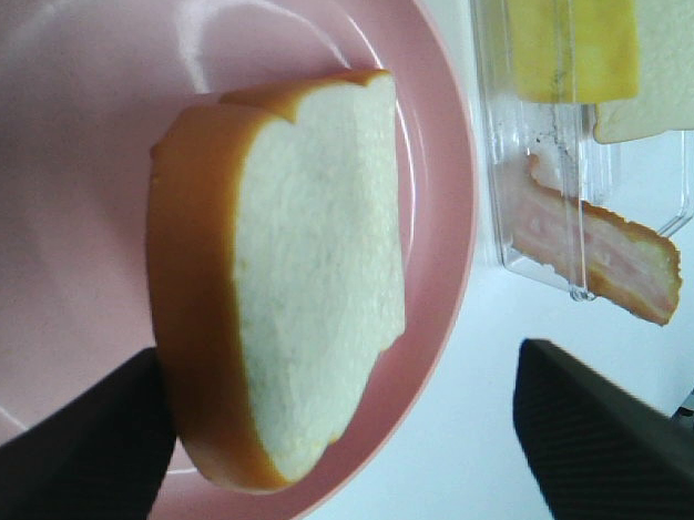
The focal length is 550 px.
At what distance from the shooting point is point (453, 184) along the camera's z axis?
23.3 cm

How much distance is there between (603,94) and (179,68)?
6.63 inches

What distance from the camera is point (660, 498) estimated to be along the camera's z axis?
7.3 centimetres

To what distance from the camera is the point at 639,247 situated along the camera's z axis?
0.236 m

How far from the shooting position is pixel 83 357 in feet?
0.565

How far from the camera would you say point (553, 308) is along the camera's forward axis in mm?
361

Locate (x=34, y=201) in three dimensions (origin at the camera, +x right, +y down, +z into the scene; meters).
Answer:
(-0.088, -0.017, 0.154)

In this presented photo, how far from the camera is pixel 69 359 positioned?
170mm

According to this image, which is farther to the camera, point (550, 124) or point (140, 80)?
point (550, 124)

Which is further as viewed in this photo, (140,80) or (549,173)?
(549,173)

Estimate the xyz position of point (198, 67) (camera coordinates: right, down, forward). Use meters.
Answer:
(-0.048, -0.063, 0.176)

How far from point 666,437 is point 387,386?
0.163 metres

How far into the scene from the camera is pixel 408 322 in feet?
0.804

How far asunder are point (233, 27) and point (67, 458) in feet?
0.480

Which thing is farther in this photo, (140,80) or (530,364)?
(140,80)

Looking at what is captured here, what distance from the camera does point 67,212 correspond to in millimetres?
161

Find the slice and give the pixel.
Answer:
[289,295]

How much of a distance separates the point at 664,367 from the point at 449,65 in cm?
42.0
